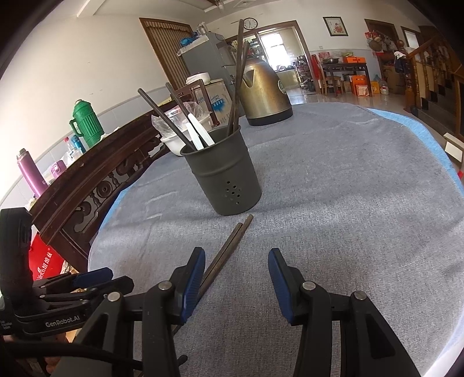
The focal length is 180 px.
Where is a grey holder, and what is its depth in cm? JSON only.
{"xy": [223, 169], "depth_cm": 21.4}
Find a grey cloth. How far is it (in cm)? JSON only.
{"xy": [358, 206], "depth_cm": 17.4}
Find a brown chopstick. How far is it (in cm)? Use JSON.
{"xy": [240, 228], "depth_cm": 21.8}
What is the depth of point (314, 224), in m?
0.184
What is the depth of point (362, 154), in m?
0.241
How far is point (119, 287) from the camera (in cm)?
13.0
